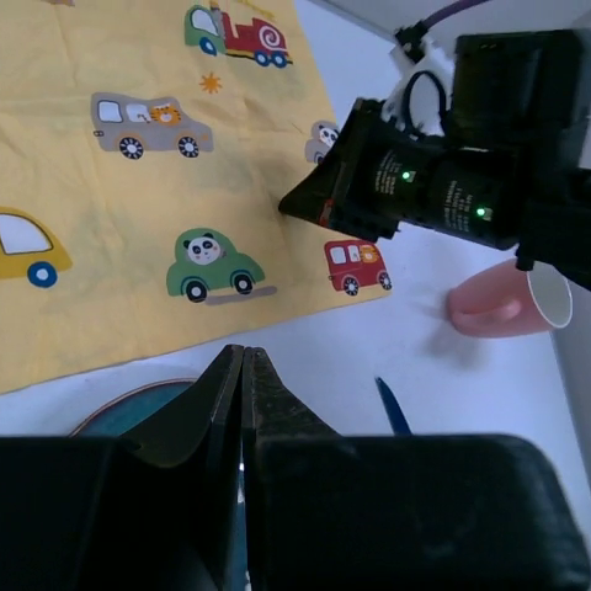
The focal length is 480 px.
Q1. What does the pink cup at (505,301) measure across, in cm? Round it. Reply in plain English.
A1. Close to 8 centimetres.

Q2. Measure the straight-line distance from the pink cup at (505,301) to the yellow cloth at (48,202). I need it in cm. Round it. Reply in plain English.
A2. 42 centimetres

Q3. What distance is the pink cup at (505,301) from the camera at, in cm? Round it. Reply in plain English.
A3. Estimated at 48 centimetres.

